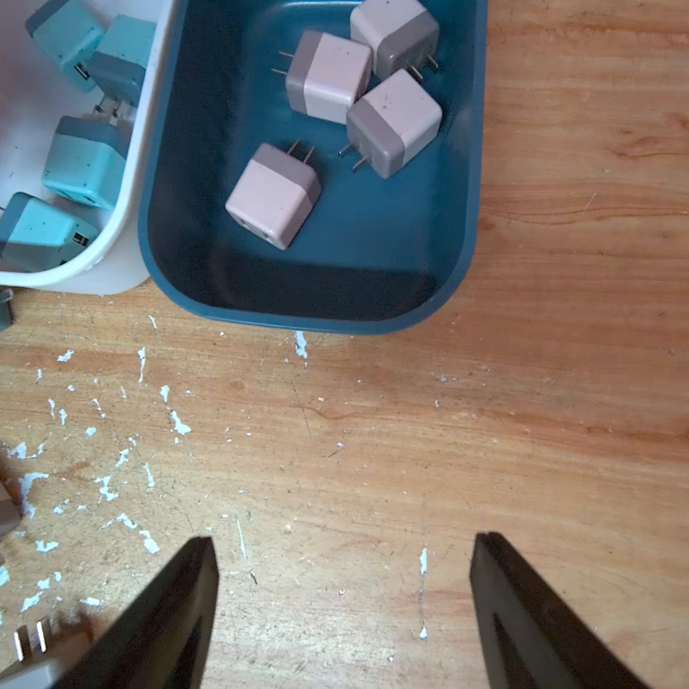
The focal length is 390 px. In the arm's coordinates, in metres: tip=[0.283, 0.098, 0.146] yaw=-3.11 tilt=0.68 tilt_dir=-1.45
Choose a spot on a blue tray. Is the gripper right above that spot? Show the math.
Blue tray: pixel (340, 281)
Where the gripper would land: (360, 480)
Gap right in the image ~ -0.013 m
Gap up in the image ~ 0.112 m
Image right, in the arm's axes = (cos(yaw), sin(yaw)) = (cos(-3.11), sin(-3.11)) = (-1.000, -0.032)
Image up, in the arm's axes = (-sin(yaw), cos(yaw)) = (0.032, -1.000)
Move = gap right * image right + gap up * image up = -0.013 * (-1.000, -0.032) + 0.112 * (0.032, -1.000) = (0.017, -0.112) m
New position = tip + move = (0.283, 0.098) + (0.017, -0.112) = (0.300, -0.014) m
Distance to move = sqrt(0.017**2 + (-0.112)**2) = 0.113 m
Lined up (within 0.02 m)? 0.113 >= 0.02, so no
